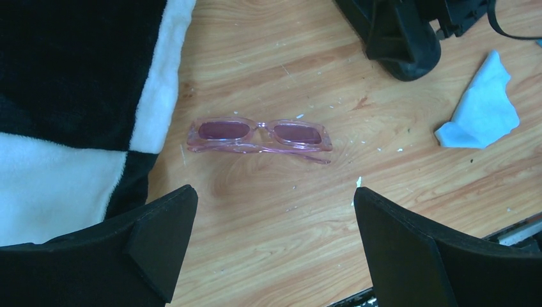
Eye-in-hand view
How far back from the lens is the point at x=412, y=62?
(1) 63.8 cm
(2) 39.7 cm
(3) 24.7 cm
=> 3
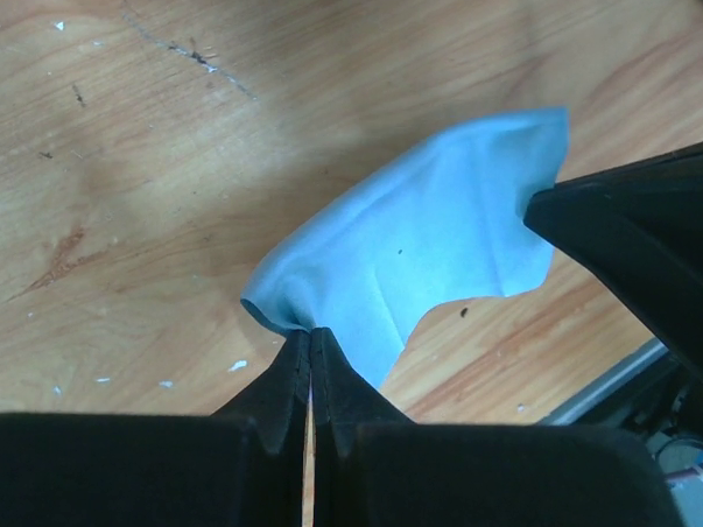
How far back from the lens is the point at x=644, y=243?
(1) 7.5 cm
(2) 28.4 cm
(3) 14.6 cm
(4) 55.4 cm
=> 3
